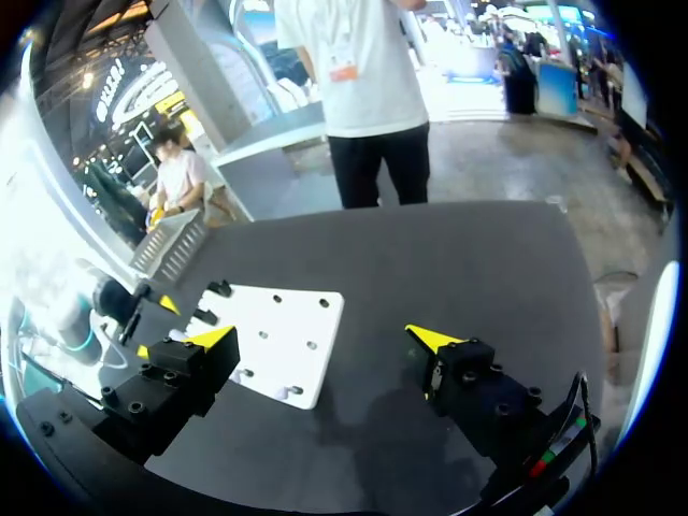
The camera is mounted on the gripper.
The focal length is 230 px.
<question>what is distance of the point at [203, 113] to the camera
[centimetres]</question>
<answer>~208.3cm</answer>
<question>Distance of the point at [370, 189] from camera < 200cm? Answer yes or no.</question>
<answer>Yes</answer>
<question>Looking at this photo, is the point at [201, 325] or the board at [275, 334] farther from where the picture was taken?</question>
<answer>The point at [201, 325]</answer>
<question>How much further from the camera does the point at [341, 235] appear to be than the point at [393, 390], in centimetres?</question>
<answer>~18.6cm</answer>
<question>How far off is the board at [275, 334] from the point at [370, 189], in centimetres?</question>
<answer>~68.5cm</answer>
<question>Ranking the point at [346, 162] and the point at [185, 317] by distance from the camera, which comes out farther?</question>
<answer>The point at [346, 162]</answer>
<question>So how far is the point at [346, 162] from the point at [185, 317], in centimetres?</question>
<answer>~67.5cm</answer>
